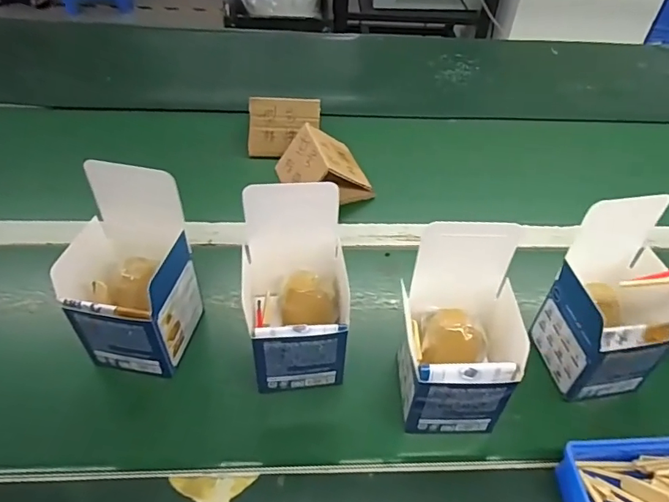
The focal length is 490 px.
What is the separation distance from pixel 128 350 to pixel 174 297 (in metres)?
0.064

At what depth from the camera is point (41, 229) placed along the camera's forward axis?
1.012 m

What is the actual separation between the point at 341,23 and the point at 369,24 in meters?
0.419

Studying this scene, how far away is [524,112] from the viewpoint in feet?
3.318

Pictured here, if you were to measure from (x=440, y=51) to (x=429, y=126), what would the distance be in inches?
7.09

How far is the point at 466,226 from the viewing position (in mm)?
377

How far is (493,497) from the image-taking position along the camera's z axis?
0.406 meters

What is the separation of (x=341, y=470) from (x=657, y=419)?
0.348 m

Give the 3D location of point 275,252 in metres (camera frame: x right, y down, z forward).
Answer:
(-0.055, 0.000, 0.457)

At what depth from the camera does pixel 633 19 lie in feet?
6.586

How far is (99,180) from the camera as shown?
42.3 centimetres

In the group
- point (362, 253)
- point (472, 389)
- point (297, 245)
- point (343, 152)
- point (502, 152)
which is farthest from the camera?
point (502, 152)

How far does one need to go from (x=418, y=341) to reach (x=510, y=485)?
5.39 inches

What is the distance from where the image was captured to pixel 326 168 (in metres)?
0.603

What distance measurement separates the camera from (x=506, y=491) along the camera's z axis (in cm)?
40.9

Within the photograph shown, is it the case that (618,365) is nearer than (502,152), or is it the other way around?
(618,365)

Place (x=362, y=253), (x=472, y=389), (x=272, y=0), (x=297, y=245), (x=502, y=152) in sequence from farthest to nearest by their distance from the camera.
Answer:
(x=272, y=0) → (x=502, y=152) → (x=362, y=253) → (x=297, y=245) → (x=472, y=389)

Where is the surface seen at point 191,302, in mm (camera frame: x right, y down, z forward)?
(-141, 49, 491)

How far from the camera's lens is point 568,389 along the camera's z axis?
1.519 ft

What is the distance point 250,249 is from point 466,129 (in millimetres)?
819

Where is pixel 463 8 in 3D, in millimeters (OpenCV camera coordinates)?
(546, -1038, 1982)

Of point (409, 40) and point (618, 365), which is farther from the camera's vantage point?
point (409, 40)

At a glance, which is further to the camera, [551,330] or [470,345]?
[551,330]
